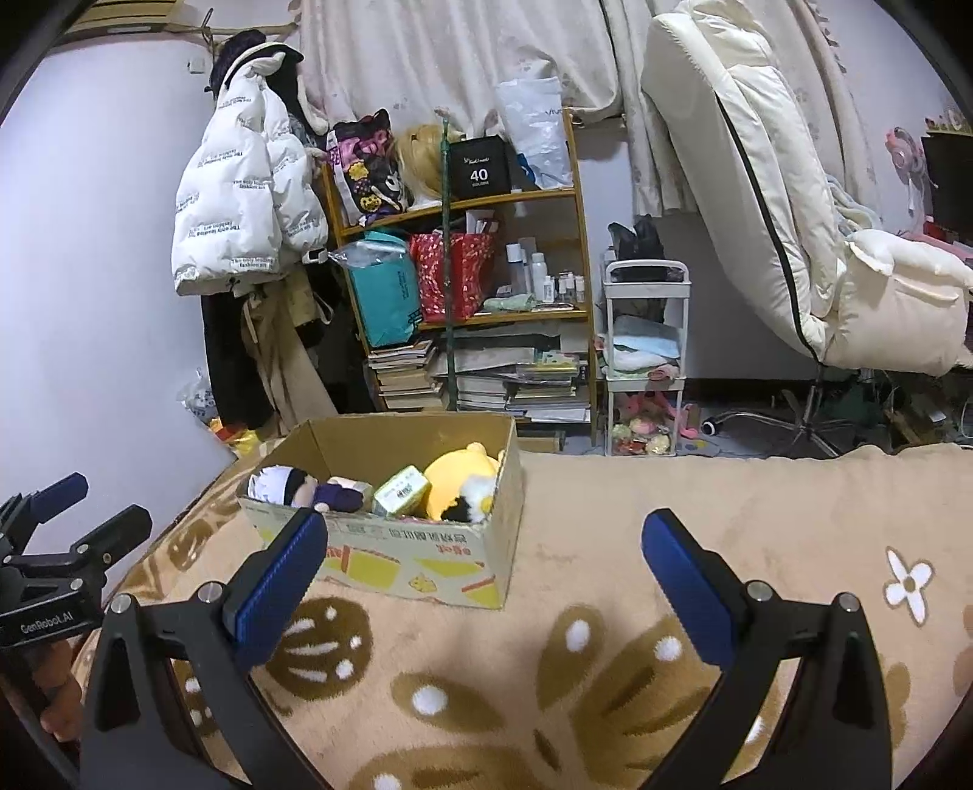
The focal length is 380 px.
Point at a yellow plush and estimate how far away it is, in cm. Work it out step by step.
Position in the image: (450, 470)
Opposite edges: (427, 498), (487, 452)
Size in the image = sqrt((487 - 427)^2 + (498 - 452)^2) = 76 px
Physical size: about 7.4 cm
Distance = focal length * physical size / size in the image = 380 * 7.4 / 76 = 37.0 cm
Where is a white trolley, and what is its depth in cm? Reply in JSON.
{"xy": [674, 291], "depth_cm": 71.6}
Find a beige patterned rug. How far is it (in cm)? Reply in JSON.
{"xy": [572, 686], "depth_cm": 21.4}
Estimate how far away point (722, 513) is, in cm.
32.4
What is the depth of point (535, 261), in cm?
101.3
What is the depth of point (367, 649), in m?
0.258
